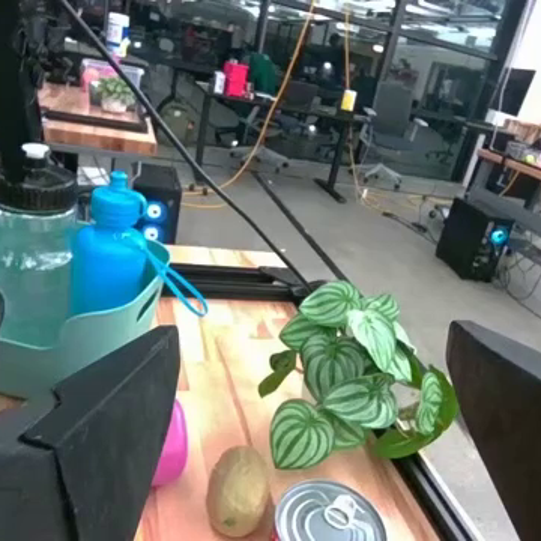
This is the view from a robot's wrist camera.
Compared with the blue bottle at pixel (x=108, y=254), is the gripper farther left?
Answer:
no
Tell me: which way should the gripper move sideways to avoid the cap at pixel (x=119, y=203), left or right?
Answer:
right
